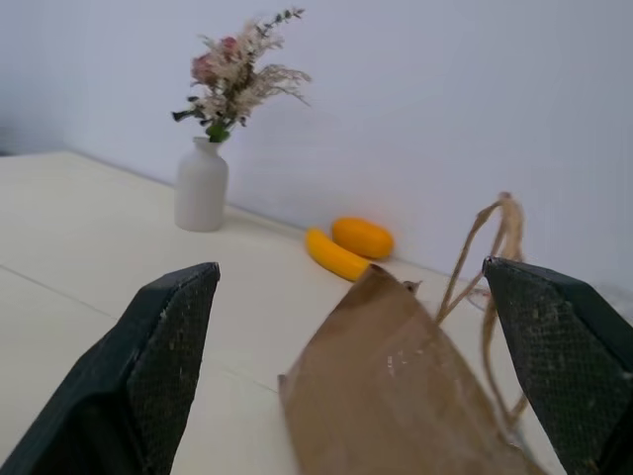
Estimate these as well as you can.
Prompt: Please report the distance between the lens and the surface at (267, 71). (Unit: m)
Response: 0.551

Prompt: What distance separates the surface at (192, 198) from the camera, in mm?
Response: 612

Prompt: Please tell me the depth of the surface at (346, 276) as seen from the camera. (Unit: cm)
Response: 56.6

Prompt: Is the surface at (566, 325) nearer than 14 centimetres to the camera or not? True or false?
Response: True.

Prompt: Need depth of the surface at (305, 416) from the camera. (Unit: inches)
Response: 10.0

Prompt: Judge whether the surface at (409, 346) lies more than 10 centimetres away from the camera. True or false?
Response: True.

